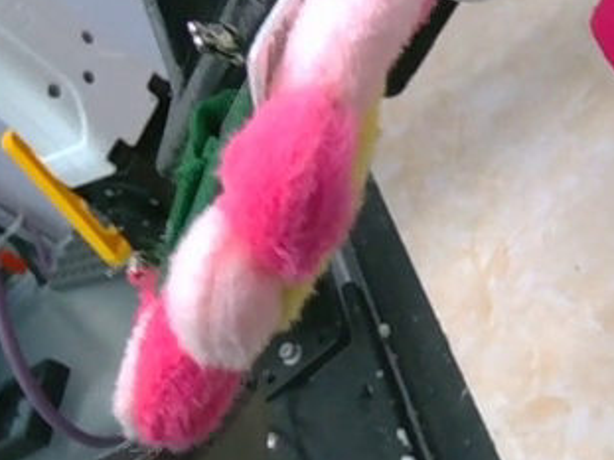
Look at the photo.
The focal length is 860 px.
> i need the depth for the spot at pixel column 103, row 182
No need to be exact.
48 centimetres
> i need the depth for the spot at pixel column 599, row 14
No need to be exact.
46 centimetres
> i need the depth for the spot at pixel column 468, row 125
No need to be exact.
54 centimetres
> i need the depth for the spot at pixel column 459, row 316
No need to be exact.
45 centimetres
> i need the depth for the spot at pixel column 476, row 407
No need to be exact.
41 centimetres
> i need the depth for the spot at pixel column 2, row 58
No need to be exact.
44 centimetres
